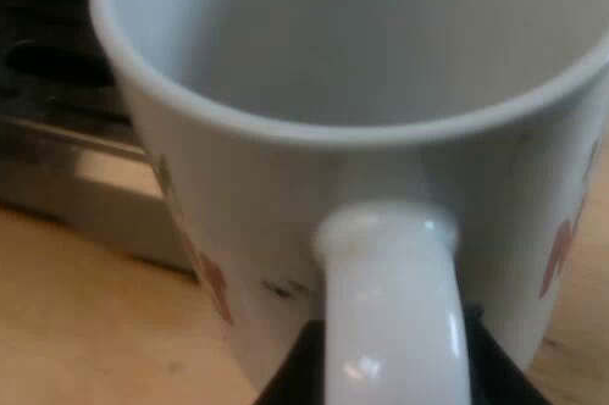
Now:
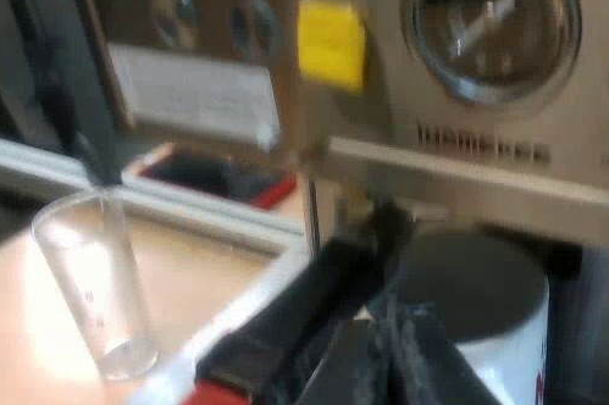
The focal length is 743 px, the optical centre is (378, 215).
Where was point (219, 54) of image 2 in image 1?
out of view
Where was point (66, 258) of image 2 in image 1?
out of view
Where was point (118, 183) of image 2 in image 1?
out of view
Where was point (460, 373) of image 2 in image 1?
on the gripper
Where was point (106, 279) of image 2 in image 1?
out of view
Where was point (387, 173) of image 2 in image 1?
out of view
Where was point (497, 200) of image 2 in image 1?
out of view
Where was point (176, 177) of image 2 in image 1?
out of view
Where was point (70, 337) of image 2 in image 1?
out of view
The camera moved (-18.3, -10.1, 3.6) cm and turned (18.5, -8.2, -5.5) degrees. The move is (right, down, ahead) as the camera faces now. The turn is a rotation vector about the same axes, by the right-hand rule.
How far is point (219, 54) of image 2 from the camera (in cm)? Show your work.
In image 1: out of view, so can't triangulate
Depth ≈ 23.0 cm
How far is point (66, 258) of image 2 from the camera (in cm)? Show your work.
In image 1: out of view, so can't triangulate
Depth ≈ 43.7 cm
